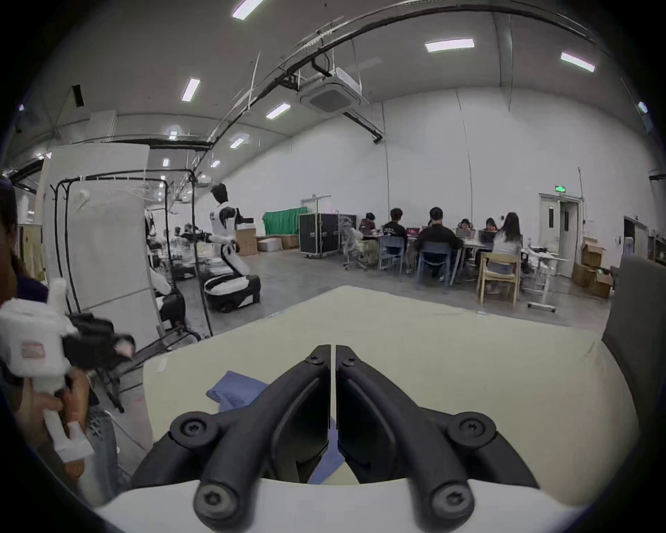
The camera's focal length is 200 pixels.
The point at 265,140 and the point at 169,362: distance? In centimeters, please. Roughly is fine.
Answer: ~974 centimeters
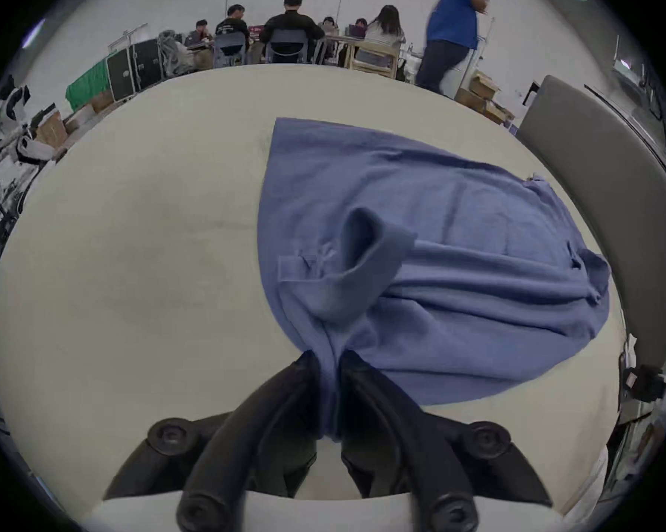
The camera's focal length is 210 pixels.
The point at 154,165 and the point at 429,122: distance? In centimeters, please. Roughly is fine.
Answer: ~56 centimeters
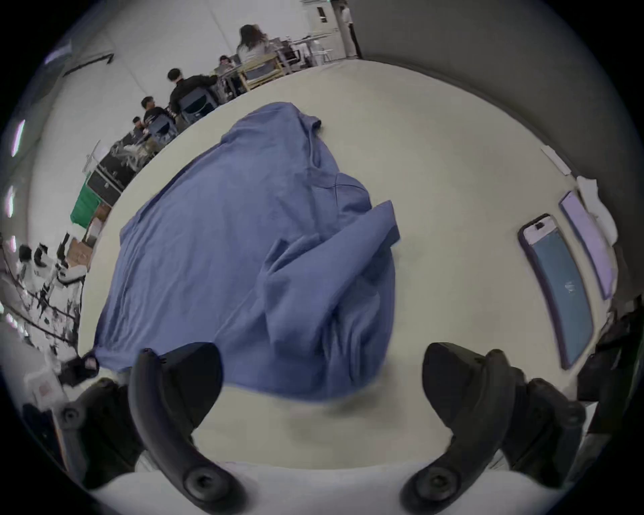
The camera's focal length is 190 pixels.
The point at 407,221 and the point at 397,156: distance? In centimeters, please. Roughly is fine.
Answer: ~11 centimeters
